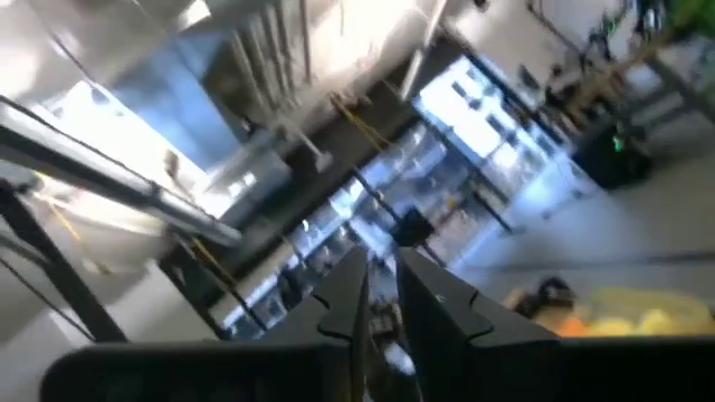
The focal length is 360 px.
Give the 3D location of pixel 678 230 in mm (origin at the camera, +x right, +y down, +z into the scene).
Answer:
(1921, 179, 2138)

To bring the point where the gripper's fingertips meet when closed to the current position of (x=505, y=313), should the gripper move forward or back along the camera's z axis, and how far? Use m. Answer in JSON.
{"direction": "back", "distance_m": 0.042}

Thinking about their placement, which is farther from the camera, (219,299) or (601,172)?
(219,299)

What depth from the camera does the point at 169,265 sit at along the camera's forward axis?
400.5 cm

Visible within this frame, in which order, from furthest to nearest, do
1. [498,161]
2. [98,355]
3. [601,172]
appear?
[498,161], [601,172], [98,355]

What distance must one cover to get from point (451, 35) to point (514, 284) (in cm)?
278.5

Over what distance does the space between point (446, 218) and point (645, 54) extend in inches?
91.71

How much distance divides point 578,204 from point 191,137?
11.211 feet

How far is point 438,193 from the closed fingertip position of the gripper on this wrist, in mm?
4324

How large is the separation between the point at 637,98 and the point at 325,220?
314.9 cm

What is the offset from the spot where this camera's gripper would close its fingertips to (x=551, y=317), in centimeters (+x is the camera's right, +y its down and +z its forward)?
(38.8, 22.0, 62.6)

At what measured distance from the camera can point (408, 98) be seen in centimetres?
440.7

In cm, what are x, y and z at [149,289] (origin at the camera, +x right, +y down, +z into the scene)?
(-210.4, 91.2, 369.4)

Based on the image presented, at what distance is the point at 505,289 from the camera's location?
3.050 metres

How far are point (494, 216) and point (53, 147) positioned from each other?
4067mm

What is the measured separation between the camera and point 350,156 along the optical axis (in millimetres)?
4340

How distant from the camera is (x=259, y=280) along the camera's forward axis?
13.539ft

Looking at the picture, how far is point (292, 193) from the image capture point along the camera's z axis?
4302mm

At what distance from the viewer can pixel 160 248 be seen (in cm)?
380.1

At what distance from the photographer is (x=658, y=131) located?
10.115 ft

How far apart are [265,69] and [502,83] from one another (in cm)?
283.1

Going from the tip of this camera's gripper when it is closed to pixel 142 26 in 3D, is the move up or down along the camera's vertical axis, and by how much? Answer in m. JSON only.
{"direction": "up", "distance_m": 0.834}

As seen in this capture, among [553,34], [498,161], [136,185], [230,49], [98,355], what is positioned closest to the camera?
[98,355]

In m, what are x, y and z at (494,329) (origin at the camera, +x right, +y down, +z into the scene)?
(0.023, 0.022, 0.061)

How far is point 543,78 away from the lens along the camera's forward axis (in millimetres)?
3832

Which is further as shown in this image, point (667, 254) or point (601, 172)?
point (601, 172)

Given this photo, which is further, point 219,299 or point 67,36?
point 219,299
